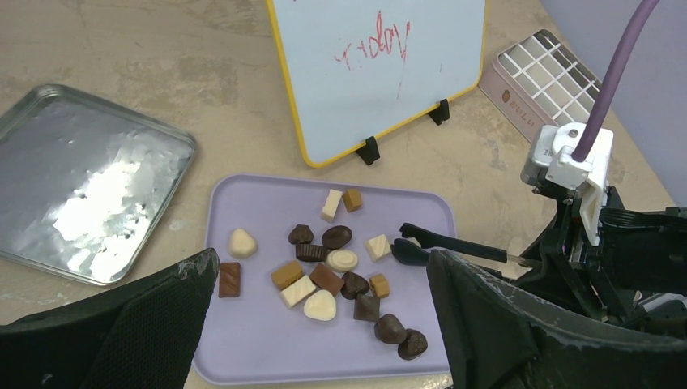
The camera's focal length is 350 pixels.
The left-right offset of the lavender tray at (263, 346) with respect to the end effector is 7.8 cm left.
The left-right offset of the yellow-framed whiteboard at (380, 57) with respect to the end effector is 4.6 cm right.
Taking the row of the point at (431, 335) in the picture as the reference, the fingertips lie above it.
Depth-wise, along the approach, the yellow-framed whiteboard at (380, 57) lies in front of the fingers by 32.3 cm.
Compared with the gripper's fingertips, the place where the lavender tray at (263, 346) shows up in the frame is lower.
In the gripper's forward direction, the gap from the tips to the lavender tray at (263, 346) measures 4.4 cm.
